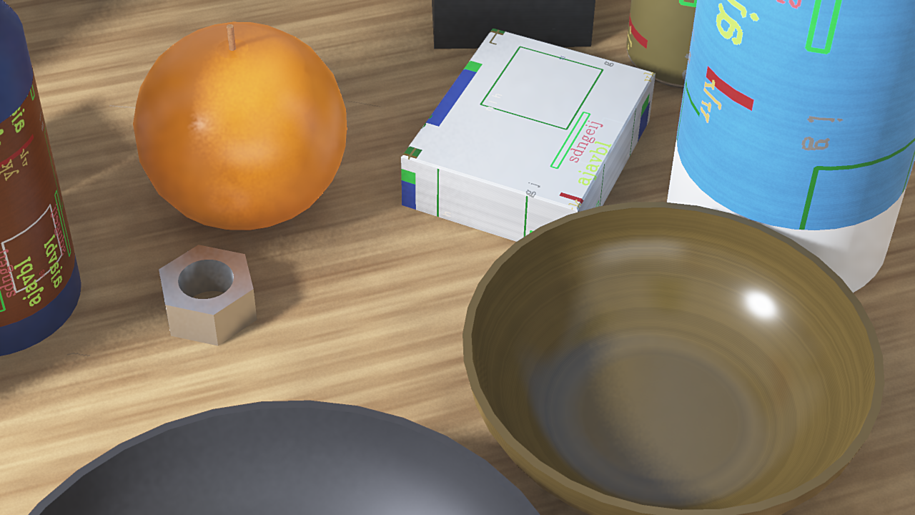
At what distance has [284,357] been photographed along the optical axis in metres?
0.56

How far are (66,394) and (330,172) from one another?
12.8cm

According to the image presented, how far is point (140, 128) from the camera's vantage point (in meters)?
0.57

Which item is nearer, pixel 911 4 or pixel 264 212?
pixel 911 4

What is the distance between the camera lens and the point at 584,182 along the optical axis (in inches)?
23.17

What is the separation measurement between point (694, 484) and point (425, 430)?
98 mm

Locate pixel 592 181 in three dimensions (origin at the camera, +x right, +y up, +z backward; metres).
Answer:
(0.052, 0.029, -0.589)

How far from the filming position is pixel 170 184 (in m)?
0.57

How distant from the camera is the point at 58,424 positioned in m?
0.54

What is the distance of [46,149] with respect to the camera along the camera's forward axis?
1.736 ft

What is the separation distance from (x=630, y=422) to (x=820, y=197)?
0.10 metres

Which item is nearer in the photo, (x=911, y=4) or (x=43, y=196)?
(x=911, y=4)

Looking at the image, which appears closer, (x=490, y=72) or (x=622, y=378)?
(x=622, y=378)

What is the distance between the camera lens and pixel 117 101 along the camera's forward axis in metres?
0.66

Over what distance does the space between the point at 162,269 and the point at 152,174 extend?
3.7 centimetres

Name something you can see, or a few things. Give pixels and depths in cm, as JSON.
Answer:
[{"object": "box", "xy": [526, 136], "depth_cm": 60.7}, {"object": "bowl", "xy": [671, 363], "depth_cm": 55.5}]

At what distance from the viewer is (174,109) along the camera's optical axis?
55.8cm

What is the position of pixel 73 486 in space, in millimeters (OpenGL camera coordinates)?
(-117, -70, -467)
